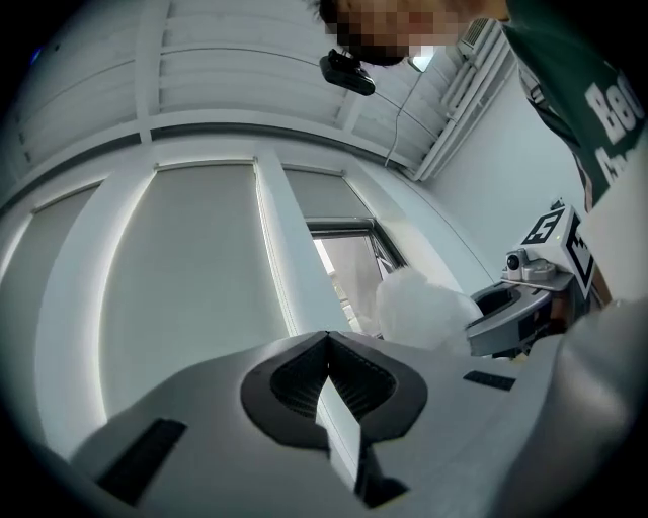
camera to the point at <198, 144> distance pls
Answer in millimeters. about 727mm
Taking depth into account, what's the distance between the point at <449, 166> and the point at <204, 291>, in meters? about 2.856m
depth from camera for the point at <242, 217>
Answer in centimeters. about 68.3cm
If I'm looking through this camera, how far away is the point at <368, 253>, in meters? about 1.173m
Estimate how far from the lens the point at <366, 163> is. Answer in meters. about 1.368m
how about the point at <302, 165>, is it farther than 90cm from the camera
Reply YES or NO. YES
